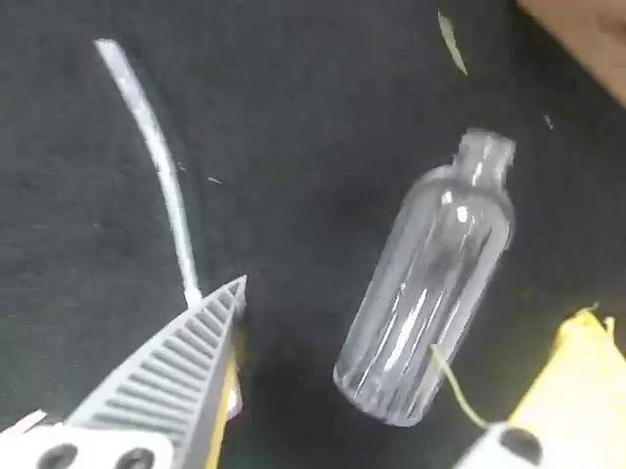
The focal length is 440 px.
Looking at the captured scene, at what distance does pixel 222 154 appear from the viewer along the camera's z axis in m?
0.175

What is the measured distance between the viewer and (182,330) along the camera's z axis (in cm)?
10.6

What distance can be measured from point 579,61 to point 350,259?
0.124 meters

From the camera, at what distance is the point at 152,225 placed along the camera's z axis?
178 mm

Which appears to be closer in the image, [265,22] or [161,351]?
[161,351]

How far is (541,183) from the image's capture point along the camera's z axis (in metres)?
0.193

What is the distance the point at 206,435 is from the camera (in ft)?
0.294

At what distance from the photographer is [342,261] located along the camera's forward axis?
0.191 metres

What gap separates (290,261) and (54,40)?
0.120 m

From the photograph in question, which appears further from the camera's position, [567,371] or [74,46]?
[74,46]

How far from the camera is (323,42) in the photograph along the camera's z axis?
0.169 meters

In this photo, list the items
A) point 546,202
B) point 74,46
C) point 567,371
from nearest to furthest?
point 567,371 < point 74,46 < point 546,202

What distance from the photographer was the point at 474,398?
21.5 cm

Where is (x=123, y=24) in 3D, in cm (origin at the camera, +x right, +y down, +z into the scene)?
(-6.4, -7.3, 16.0)

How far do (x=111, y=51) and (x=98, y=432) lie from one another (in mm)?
137

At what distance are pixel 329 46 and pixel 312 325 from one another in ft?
0.380

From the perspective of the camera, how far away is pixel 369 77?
6.87 inches

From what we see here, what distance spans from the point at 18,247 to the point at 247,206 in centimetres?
9.0

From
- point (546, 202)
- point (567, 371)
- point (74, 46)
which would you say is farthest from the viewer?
point (546, 202)

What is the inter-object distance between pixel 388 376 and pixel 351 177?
0.268 feet

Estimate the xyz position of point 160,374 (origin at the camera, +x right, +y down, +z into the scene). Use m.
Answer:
(-0.030, 0.031, 0.093)

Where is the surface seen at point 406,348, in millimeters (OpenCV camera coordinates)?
(41, 47, 176)

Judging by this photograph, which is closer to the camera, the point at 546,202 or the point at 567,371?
the point at 567,371
